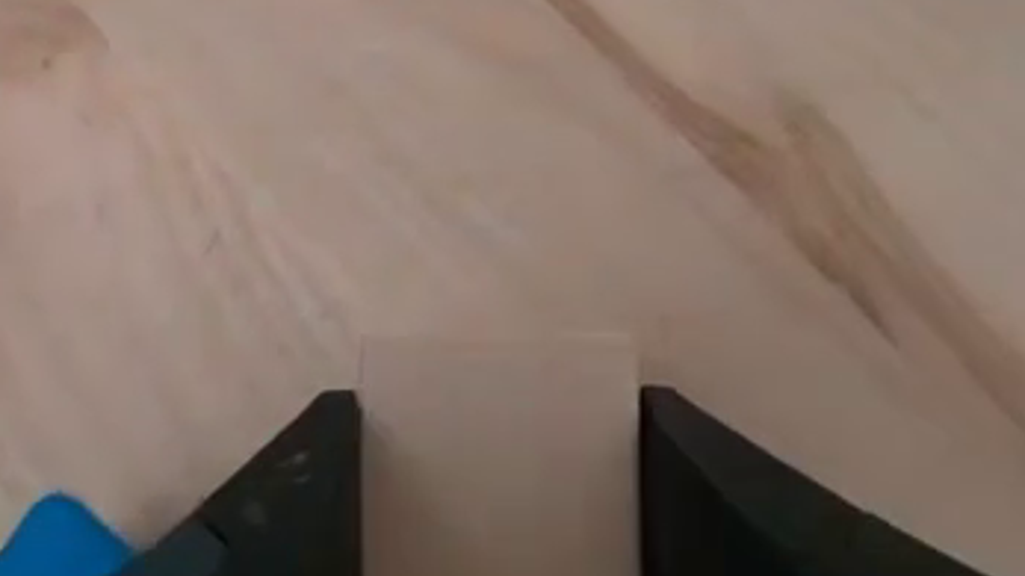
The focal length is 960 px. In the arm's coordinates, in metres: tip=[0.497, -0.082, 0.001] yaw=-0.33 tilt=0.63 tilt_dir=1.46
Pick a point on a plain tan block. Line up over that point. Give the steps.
Plain tan block: at (500, 482)
Spot straight below the gripper: (489, 453)
Offset right in the image ≈ 0.001 m
Offset up in the image ≈ -0.004 m
Image right, in the arm's axes = (cos(yaw), sin(yaw)) = (cos(-0.33), sin(-0.33)) = (0.946, -0.324)
Image up, in the arm's axes = (-sin(yaw), cos(yaw)) = (0.324, 0.946)
Move = offset right × image right + offset up × image up = 0.001 × (0.946, -0.324) + (-0.004) × (0.324, 0.946) = (0.000, -0.004) m
Target = tip + move = (0.497, -0.082) + (0.000, -0.004) = (0.497, -0.086) m
Distance to move = √(0.000² + (-0.004)²) = 0.004 m
Lined up to begin with (within 0.02 m)? 0.004 < 0.02, so yes
